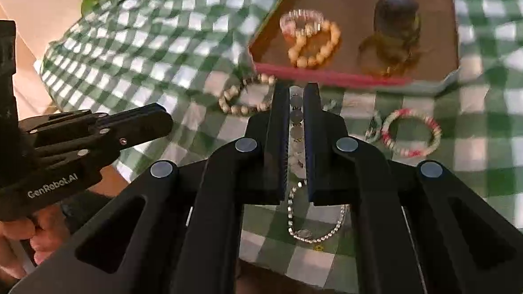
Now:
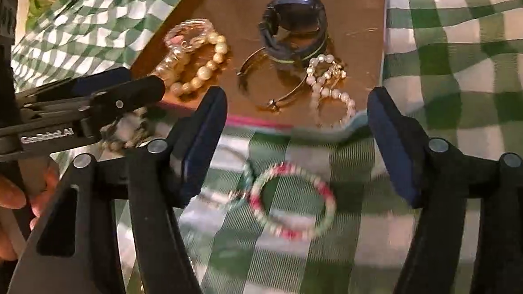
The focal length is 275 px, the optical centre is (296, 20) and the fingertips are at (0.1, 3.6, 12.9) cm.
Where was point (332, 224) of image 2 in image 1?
[439, 145]
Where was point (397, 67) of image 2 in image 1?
[465, 50]
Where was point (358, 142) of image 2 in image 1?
[449, 93]
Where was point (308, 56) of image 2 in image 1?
[409, 41]
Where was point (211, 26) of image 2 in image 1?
[321, 15]
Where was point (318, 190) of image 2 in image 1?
[428, 124]
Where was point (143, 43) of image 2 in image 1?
[254, 27]
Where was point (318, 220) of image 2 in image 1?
[429, 144]
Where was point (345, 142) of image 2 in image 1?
[441, 94]
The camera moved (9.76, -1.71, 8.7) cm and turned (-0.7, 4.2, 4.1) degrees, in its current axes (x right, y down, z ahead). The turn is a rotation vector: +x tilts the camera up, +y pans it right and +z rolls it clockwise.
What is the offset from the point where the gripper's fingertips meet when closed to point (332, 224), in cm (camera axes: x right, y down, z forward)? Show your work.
Same point in image 1: (439, 145)
Lens distortion: too large to triangulate
Estimated depth: about 12.5 cm
Right of the camera: about 2.1 cm
Down from the camera: about 11.7 cm
From the fingertips = (right, down, depth) - fingertips = (2.1, 11.7, 12.5) - (0.1, 3.6, 12.9) = (2.0, 8.1, -0.4) cm
Between the fingers? no
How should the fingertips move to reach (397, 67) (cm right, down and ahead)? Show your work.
Same point in image 1: (465, 50)
Lens distortion: too large to triangulate
Estimated depth: about 19.6 cm
Right of the camera: about 7.6 cm
Down from the camera: about 3.5 cm
From the fingertips = (right, down, depth) - fingertips = (7.6, 3.5, 19.6) - (0.1, 3.6, 12.9) = (7.5, -0.1, 6.7) cm
Between the fingers? no
